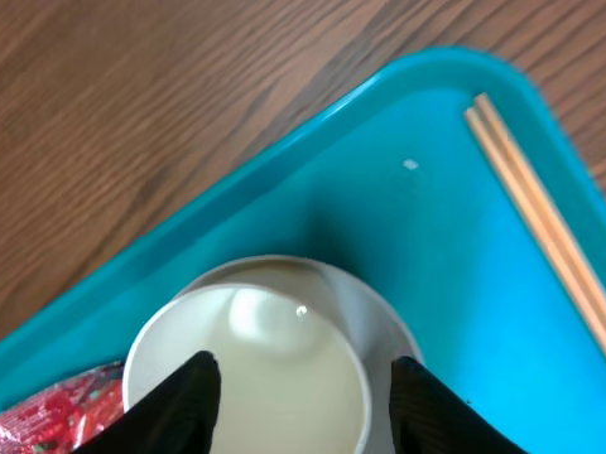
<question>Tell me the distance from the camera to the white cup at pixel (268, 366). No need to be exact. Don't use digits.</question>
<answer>Eighteen centimetres</answer>
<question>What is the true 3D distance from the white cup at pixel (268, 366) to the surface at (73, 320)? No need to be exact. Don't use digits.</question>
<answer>Twelve centimetres</answer>
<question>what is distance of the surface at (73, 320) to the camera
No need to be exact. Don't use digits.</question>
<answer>Twenty-two centimetres</answer>
